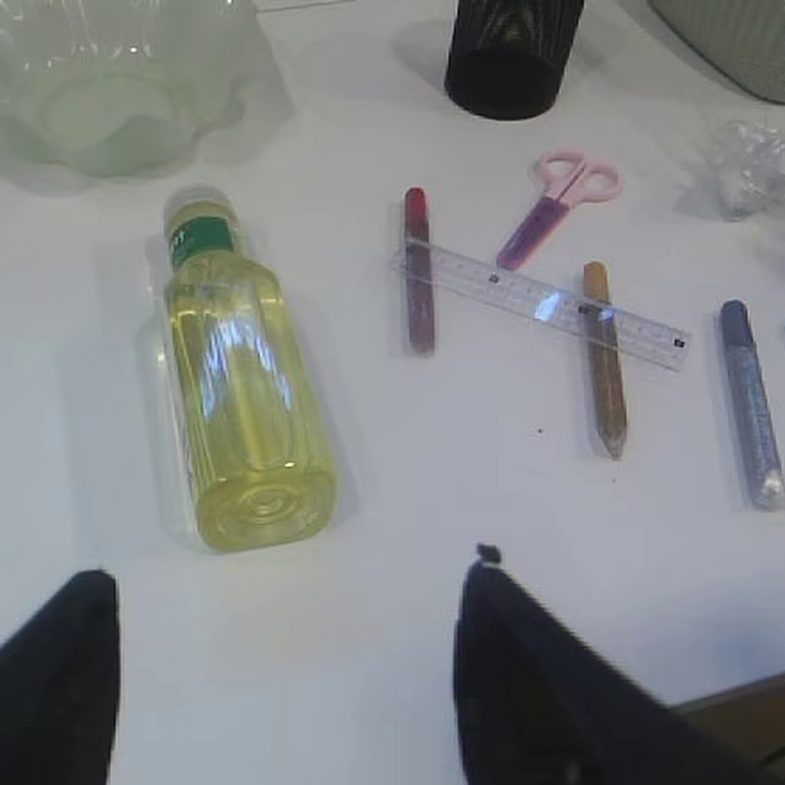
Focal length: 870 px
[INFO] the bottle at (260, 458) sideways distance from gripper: 0.008 m to the left.
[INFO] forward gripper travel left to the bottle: 0.230 m.
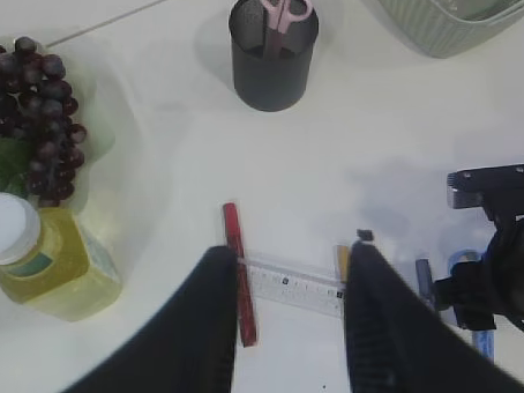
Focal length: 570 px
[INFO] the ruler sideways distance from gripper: 0.009 m to the left.
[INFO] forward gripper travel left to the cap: 0.189 m.
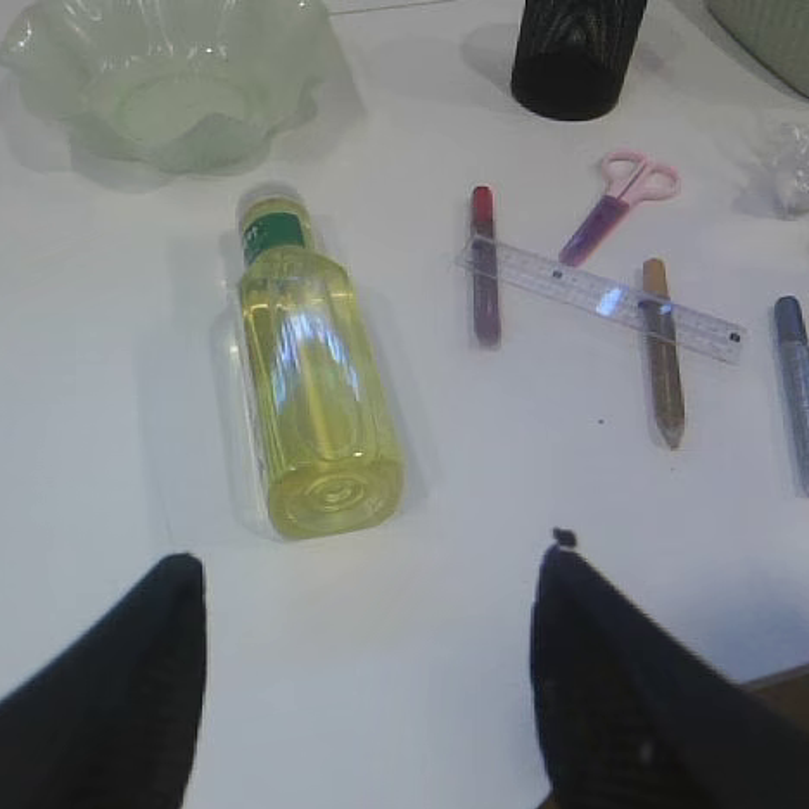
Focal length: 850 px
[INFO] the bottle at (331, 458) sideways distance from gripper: 0.013 m to the left.
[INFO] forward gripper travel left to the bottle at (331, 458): 0.224 m.
